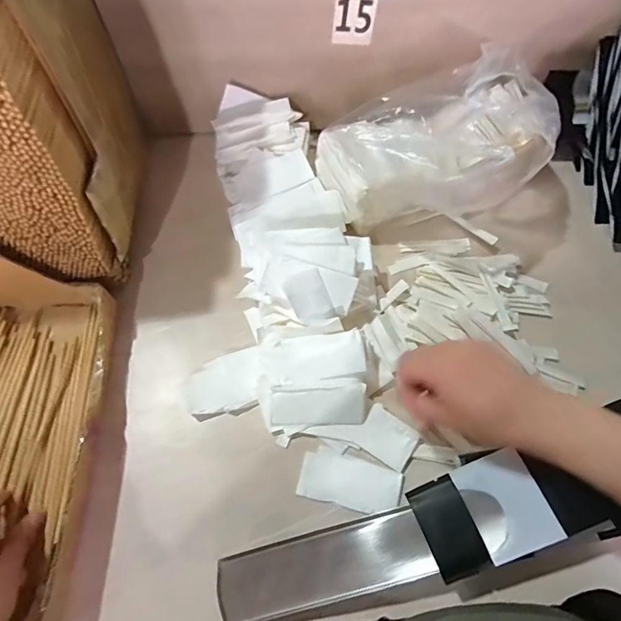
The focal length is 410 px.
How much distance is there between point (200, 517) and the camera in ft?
1.296

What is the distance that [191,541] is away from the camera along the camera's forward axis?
0.385m

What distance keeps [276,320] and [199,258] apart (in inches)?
6.38

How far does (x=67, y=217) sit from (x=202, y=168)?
9.62 inches

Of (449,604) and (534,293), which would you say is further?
(534,293)

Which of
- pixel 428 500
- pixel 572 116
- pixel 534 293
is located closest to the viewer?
pixel 428 500

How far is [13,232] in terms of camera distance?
40.8 centimetres

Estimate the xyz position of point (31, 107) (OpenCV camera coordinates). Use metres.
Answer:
(-0.226, -0.165, 0.334)

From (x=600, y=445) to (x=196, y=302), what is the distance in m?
0.417

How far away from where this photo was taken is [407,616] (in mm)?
358

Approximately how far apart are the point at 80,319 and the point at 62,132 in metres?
0.200

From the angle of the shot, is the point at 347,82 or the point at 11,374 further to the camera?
the point at 347,82

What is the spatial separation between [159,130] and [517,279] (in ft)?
1.756

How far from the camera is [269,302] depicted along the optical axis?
44.5 centimetres

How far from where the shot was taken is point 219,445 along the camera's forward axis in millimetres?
424

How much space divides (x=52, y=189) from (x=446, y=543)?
458mm

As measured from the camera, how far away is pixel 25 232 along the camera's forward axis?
1.347 ft

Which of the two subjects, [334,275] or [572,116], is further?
[572,116]

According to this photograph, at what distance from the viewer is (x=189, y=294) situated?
0.506 m

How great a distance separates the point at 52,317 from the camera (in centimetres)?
47.4

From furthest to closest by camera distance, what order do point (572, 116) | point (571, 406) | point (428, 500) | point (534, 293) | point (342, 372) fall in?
point (572, 116) > point (534, 293) > point (342, 372) > point (428, 500) > point (571, 406)

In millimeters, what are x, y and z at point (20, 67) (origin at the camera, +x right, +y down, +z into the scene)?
(-227, -191, 322)

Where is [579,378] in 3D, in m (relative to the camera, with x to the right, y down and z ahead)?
(0.293, 0.074, 0.447)
